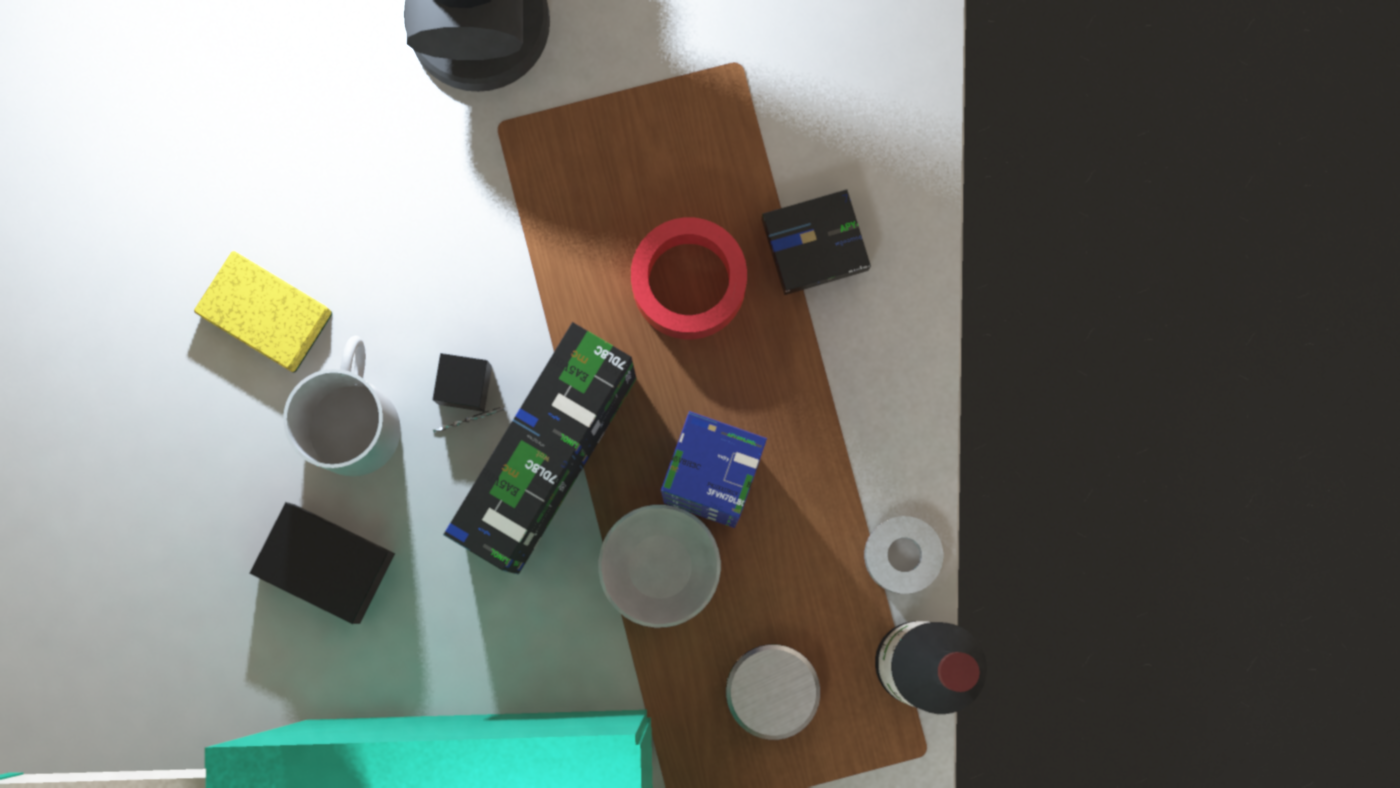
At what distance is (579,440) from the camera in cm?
168.0

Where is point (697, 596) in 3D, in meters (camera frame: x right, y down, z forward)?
(-0.002, 0.185, 1.804)

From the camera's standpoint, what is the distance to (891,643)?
1.716m

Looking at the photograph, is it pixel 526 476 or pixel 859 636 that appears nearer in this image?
pixel 526 476

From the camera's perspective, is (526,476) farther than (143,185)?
No

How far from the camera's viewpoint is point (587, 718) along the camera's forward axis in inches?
66.20

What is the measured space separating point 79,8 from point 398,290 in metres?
0.413

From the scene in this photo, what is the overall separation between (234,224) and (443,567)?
381 millimetres

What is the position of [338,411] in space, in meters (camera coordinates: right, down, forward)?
(-0.338, 0.016, 1.840)

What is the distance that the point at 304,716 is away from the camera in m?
1.812

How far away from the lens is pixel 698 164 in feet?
6.135

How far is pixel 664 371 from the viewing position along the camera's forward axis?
1.848 meters

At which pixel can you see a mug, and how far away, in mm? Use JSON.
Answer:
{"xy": [342, 418], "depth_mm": 1839}

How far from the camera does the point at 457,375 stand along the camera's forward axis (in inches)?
71.01

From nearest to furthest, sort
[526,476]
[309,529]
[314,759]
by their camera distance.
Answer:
[314,759] < [526,476] < [309,529]

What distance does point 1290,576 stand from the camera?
250.6cm

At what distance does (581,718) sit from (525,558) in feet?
0.591

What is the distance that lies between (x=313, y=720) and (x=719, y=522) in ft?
1.349
